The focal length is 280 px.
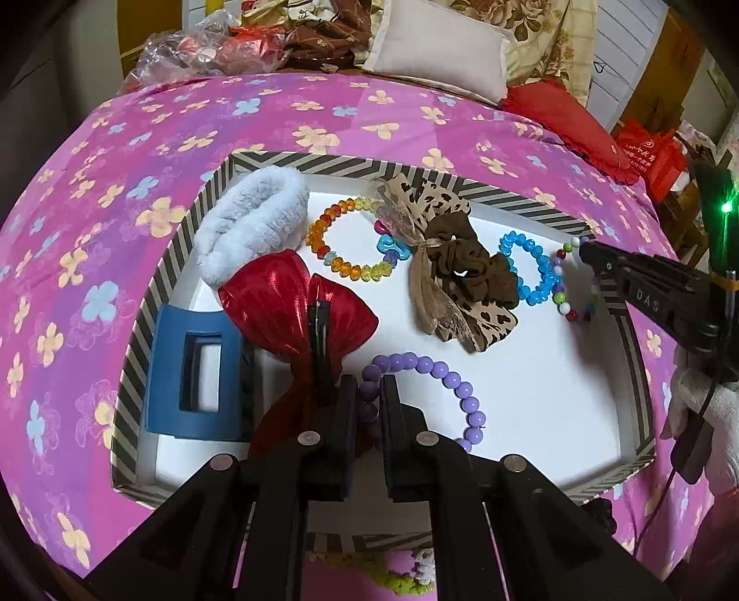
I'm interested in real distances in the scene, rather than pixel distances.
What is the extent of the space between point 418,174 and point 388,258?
72 mm

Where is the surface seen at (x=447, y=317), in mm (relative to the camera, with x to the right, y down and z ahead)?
(42, 4, 149)

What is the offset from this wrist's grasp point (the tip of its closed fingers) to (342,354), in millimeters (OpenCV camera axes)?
(-13, -13, 9)

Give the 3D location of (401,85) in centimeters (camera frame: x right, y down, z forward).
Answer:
(5.9, -41.6, 40.3)

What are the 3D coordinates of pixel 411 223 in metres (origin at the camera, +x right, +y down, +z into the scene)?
(0.027, -0.056, 0.177)

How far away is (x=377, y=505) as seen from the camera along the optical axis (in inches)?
4.55

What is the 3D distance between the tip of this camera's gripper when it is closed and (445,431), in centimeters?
5.1

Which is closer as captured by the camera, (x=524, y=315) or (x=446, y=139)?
(x=524, y=315)

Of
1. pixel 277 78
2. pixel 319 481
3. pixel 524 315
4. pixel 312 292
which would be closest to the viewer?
pixel 319 481

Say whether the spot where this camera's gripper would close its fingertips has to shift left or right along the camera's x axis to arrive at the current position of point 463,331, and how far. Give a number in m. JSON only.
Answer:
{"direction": "right", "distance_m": 0.054}

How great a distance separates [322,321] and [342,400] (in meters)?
0.037

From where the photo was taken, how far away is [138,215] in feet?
0.590

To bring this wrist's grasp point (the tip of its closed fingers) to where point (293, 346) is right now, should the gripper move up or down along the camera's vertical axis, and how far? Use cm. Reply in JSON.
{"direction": "up", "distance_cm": 1.9}

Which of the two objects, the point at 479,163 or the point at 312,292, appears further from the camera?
the point at 479,163

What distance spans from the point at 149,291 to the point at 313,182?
143mm

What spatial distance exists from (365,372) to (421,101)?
43.8 cm

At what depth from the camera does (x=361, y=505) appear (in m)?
0.115

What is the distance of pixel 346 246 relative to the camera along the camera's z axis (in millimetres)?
186

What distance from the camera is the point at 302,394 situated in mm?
114

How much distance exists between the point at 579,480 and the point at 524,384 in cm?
8.8

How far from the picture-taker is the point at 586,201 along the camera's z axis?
0.320 metres

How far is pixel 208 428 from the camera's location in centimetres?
10.0

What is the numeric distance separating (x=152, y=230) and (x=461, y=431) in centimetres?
25.8

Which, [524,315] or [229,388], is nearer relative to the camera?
[229,388]

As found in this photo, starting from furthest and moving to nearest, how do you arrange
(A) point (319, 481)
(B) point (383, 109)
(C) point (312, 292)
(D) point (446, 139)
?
(B) point (383, 109)
(D) point (446, 139)
(C) point (312, 292)
(A) point (319, 481)

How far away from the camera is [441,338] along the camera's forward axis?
16.6 cm

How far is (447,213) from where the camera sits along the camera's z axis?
0.178m
